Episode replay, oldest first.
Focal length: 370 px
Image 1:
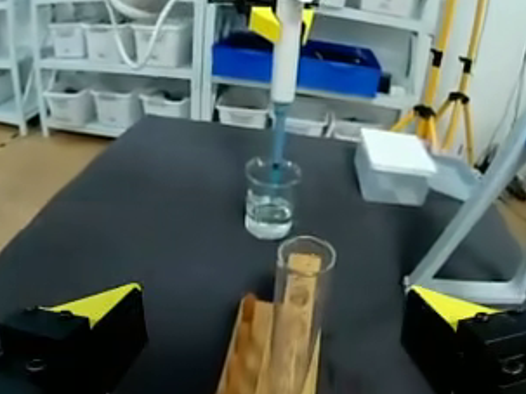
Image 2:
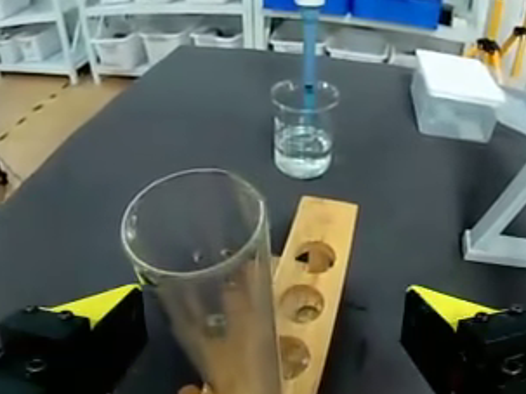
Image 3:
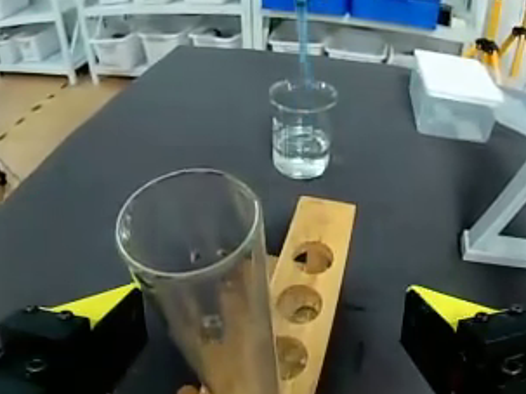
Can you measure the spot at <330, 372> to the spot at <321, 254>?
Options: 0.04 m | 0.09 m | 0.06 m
0.09 m
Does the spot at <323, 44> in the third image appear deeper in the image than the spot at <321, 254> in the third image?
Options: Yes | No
Yes
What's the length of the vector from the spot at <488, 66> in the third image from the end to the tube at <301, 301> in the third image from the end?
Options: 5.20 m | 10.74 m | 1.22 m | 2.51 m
2.51 m
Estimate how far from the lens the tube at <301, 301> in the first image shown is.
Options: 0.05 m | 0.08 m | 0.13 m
0.13 m
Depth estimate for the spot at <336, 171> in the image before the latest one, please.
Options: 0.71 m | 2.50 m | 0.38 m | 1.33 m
0.38 m
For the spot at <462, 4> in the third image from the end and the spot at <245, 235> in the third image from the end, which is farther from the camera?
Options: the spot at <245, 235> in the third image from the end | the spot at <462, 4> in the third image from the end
the spot at <462, 4> in the third image from the end
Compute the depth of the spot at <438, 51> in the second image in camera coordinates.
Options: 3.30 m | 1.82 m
1.82 m
